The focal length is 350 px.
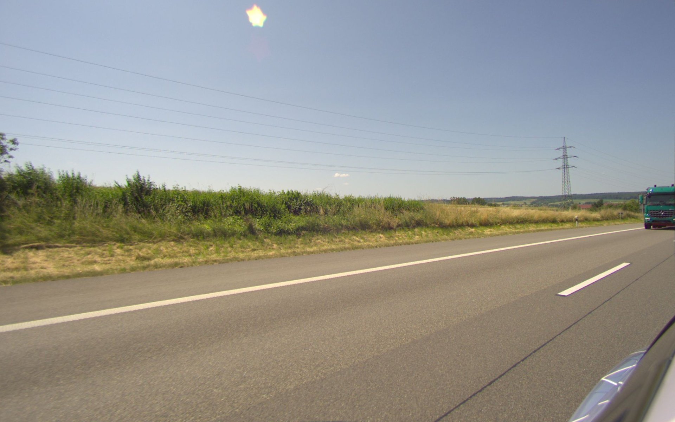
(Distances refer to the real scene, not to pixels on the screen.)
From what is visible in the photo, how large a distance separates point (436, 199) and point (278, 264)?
65.4 feet

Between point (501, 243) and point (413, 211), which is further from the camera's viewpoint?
point (413, 211)

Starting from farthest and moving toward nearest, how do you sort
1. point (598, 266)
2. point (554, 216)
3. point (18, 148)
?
point (554, 216) → point (18, 148) → point (598, 266)

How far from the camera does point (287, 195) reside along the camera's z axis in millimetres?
18714

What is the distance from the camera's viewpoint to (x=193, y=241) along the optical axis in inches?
498

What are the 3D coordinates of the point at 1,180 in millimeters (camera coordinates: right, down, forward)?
(-11350, -883, 11970)

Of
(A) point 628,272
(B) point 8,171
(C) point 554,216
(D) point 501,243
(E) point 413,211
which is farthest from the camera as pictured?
(C) point 554,216

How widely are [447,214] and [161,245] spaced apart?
18.2 meters

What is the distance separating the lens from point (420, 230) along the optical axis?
2103cm

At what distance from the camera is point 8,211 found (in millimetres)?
10414

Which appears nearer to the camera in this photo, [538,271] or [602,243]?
[538,271]

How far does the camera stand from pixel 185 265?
9463 mm

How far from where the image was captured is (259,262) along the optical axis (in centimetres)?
1016

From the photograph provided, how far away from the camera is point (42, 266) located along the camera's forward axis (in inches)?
359

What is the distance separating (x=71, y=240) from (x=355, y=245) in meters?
9.45

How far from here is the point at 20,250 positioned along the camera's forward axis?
963 cm

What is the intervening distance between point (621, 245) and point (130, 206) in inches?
792

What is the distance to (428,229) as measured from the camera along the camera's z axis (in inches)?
860

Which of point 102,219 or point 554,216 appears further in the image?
point 554,216

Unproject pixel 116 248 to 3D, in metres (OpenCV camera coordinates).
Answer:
(-6.82, 1.26, 10.99)

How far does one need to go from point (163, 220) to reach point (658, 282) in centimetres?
1454

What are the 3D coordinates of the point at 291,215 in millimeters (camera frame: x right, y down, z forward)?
(-2057, 408, 17261)

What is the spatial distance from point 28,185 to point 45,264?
3.64 metres
